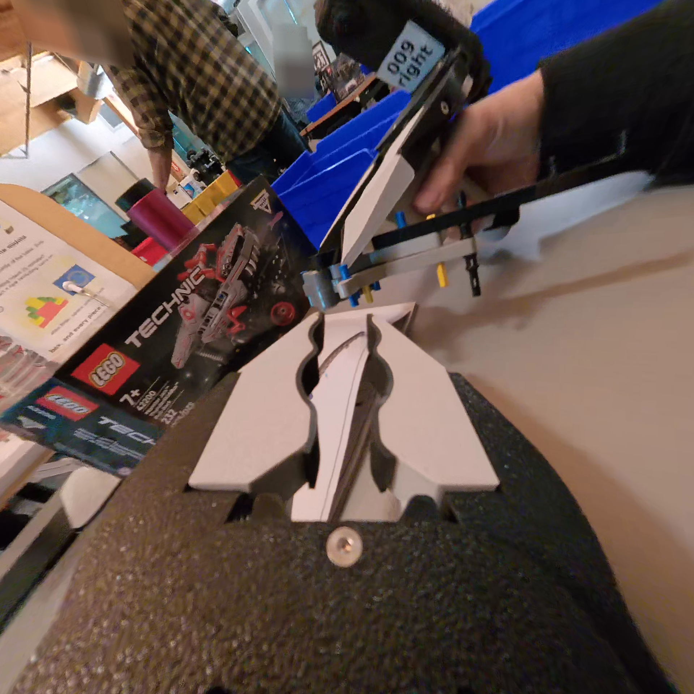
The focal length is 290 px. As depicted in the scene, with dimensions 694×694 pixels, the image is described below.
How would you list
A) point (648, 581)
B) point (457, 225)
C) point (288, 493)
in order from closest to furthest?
point (288, 493) → point (648, 581) → point (457, 225)

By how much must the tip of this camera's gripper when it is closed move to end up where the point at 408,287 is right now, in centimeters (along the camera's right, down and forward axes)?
(6.0, -4.3, 13.0)

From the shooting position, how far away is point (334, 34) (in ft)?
0.627

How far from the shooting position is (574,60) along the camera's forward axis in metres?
0.174

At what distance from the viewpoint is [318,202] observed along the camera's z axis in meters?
0.382

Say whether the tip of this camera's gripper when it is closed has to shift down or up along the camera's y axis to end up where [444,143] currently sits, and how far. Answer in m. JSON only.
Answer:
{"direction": "up", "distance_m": 0.106}

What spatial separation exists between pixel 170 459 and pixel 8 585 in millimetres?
505

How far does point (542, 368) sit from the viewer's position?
166 millimetres

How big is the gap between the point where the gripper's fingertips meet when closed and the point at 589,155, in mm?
194

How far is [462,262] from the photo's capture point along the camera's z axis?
26.4cm

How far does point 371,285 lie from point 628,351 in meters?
0.139

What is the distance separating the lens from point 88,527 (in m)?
0.323

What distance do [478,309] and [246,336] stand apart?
0.730 feet

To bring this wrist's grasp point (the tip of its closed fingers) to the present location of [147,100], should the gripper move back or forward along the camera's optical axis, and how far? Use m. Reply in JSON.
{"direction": "forward", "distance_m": 1.110}

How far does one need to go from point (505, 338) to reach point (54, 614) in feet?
1.459

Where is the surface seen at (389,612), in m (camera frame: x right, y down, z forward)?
(0.006, 0.039, 0.043)

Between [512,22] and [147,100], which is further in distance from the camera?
[147,100]

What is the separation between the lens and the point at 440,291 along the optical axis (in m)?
0.254

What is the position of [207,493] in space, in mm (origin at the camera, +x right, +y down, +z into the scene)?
(-30, 31, 62)

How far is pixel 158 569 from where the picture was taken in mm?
49

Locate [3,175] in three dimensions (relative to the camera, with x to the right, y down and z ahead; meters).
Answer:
(-5.240, -2.622, 4.441)

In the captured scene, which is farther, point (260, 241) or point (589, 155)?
point (260, 241)

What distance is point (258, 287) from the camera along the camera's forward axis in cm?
31.3

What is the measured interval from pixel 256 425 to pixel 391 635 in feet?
0.167

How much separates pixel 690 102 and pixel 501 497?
0.251 m

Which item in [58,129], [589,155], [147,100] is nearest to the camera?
[589,155]
